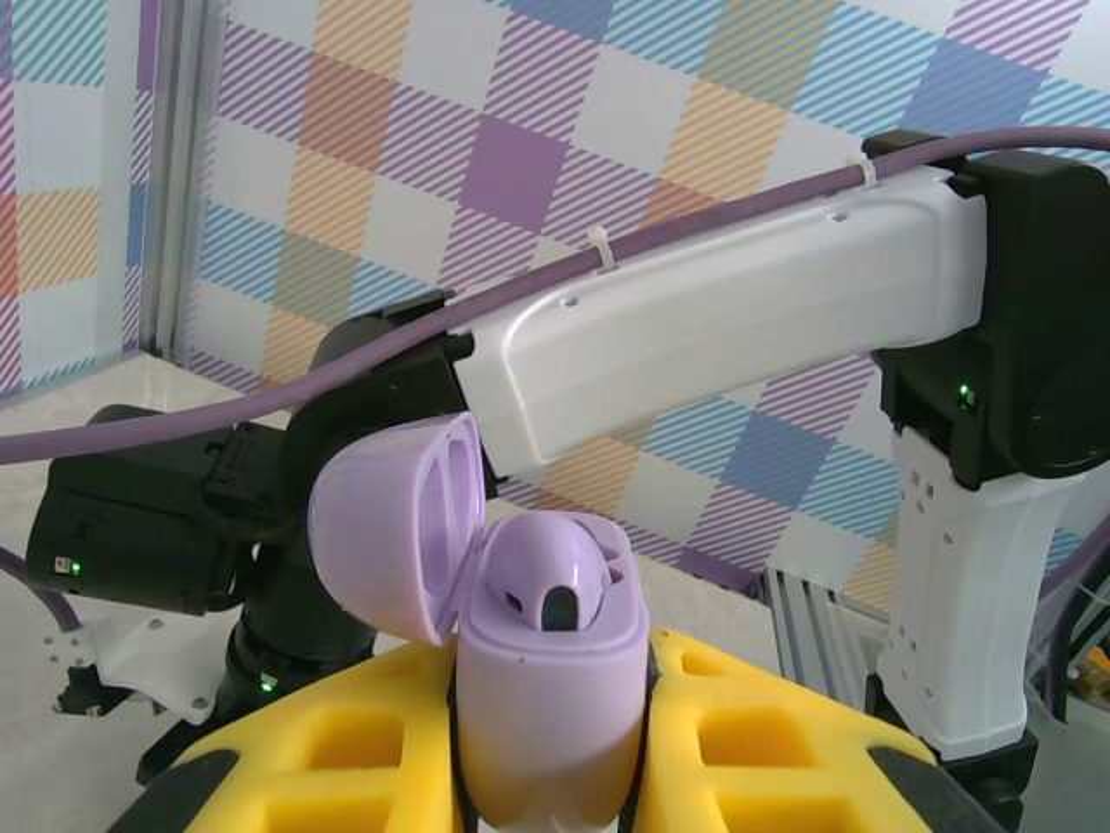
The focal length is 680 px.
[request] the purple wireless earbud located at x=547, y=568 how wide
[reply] 0.6 inches
